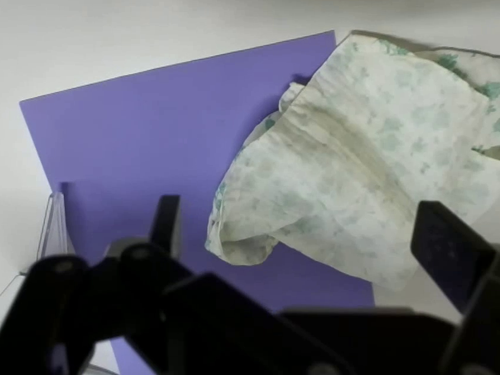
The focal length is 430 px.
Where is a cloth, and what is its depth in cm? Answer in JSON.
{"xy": [401, 131], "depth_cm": 32.4}
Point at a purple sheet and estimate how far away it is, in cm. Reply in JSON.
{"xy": [138, 134], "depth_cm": 36.0}
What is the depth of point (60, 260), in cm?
10.7
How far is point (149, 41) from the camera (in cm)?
33.4
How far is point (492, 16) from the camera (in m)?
0.308
